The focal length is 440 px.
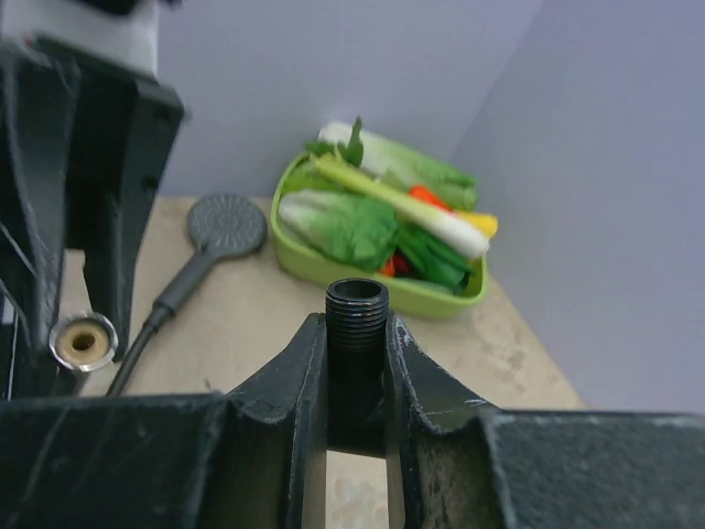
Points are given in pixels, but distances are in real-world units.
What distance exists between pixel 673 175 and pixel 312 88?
536mm

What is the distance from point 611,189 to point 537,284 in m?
0.20

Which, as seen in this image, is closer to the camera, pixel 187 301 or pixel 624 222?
pixel 187 301

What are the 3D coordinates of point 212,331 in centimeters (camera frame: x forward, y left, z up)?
(55.6, 19.2, -7.7)

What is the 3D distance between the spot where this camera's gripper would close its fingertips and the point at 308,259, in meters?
0.46

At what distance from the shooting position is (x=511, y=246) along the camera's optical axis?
81.1 centimetres

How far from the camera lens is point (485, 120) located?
2.783 ft

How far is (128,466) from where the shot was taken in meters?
0.03

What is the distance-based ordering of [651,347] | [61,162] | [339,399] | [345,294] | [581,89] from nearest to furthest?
[339,399] < [345,294] < [61,162] < [651,347] < [581,89]

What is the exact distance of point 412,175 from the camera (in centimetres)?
73.5

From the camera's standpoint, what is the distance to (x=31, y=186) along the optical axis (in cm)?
16.9

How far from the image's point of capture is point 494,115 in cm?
82.8

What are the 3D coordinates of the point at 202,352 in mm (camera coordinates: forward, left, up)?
(530, 195, -99)

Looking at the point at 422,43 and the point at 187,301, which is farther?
the point at 422,43

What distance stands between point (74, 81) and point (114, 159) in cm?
3.8

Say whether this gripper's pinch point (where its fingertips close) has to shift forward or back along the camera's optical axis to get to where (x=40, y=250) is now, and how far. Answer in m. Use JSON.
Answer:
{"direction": "forward", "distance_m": 0.020}

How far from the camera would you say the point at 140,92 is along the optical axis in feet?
0.62

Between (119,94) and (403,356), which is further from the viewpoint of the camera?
(119,94)

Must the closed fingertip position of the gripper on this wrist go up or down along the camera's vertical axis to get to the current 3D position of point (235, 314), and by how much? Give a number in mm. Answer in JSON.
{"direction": "down", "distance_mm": 40}

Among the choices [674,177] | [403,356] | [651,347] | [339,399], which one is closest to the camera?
[339,399]

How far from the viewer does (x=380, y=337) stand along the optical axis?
117mm

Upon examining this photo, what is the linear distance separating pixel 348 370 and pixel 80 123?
16.9cm

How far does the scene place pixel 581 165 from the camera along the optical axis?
0.68m

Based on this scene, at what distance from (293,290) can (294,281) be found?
0.02m

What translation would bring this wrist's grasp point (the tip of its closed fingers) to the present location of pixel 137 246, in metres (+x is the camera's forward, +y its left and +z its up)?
(0.047, 0.101, 0.029)

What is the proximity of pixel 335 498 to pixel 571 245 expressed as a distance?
2.408 feet

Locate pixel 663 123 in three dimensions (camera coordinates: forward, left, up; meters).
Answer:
(0.577, -0.408, 0.199)
